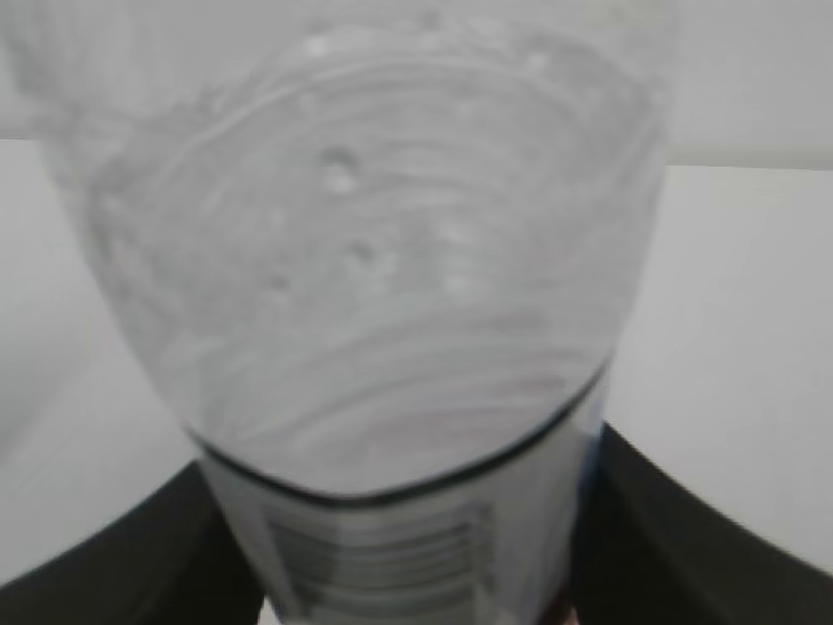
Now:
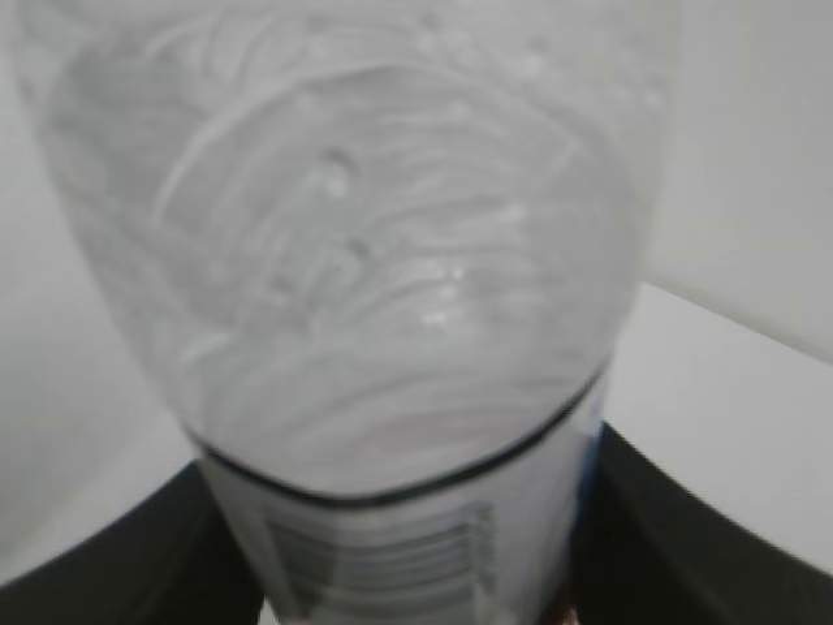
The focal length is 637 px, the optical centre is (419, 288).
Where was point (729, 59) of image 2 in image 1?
out of view
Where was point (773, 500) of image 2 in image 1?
out of view
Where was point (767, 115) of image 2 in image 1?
out of view
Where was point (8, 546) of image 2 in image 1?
out of view
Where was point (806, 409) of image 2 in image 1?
out of view
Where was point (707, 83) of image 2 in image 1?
out of view
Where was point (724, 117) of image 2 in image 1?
out of view
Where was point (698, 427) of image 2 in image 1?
out of view
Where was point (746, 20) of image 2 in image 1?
out of view
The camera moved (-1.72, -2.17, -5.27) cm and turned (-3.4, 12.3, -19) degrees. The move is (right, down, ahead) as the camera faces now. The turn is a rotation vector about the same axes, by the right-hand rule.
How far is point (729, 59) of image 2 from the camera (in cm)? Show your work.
Same point in image 1: out of view, so can't triangulate
Depth by eye: about 37.9 cm
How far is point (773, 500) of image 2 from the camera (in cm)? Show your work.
Same point in image 1: out of view, so can't triangulate
Depth by eye: about 34.8 cm
